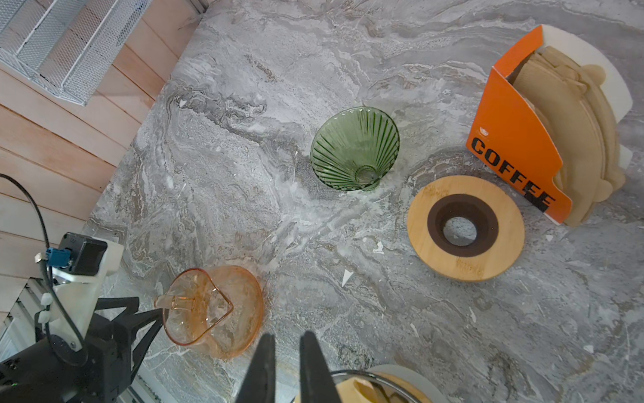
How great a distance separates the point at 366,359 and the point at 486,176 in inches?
8.87

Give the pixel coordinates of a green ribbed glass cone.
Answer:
(356, 149)

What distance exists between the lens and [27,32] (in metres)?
0.436

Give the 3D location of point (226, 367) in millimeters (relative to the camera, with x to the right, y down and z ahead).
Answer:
(-122, 192, 359)

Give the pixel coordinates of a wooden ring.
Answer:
(465,227)

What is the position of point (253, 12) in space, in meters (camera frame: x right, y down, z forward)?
(-0.154, -0.390, 0.600)

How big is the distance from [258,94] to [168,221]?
0.264m

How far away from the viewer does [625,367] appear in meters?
0.263

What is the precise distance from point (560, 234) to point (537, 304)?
66 mm

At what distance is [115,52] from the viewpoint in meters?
0.492

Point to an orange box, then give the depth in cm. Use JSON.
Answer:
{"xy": [519, 153], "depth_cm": 28.5}

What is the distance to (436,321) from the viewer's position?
310 millimetres

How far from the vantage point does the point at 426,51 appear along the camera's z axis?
419 mm

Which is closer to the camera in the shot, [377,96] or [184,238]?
[377,96]

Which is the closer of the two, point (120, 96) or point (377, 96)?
point (377, 96)

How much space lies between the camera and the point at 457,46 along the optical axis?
406 mm

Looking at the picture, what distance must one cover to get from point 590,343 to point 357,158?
9.97 inches

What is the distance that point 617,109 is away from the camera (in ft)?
0.842

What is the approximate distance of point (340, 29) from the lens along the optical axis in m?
0.493

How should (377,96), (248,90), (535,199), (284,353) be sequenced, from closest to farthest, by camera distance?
(535,199), (284,353), (377,96), (248,90)
